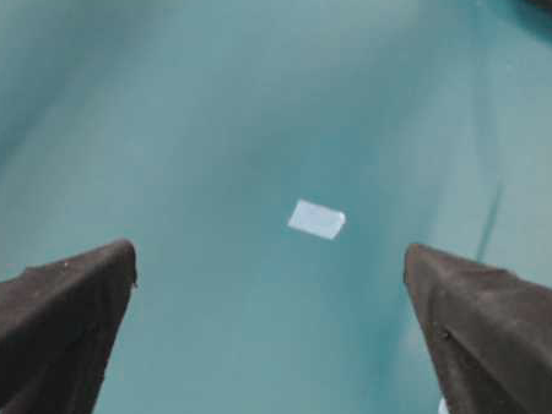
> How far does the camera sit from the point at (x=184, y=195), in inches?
The depth is 15.8 inches.
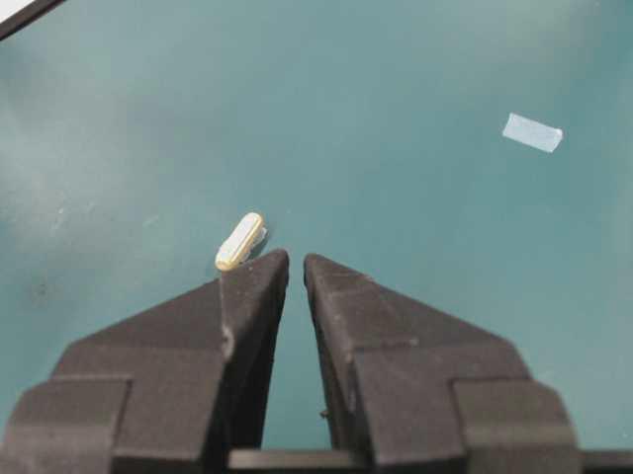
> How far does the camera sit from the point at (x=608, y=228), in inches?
The depth is 10.7 inches.
